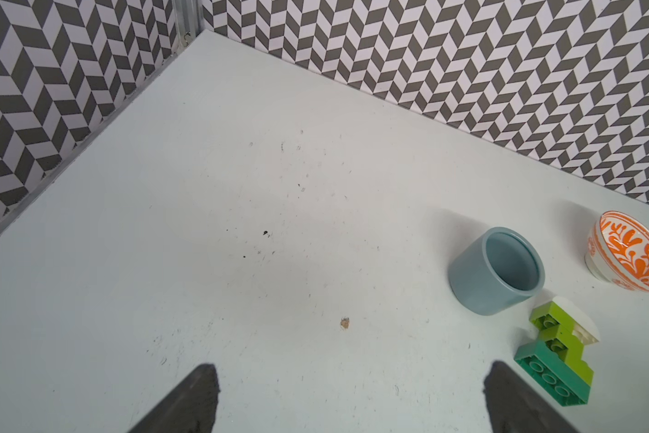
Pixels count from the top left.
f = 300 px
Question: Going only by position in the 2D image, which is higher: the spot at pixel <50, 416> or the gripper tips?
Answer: The gripper tips.

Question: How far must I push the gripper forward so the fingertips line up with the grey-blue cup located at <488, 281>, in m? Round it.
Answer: About 0.19 metres.

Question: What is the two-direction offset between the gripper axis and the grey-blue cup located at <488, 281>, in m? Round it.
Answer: Right 0.16 metres, down 0.13 metres.

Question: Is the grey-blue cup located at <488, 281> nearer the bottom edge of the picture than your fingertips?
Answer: No.

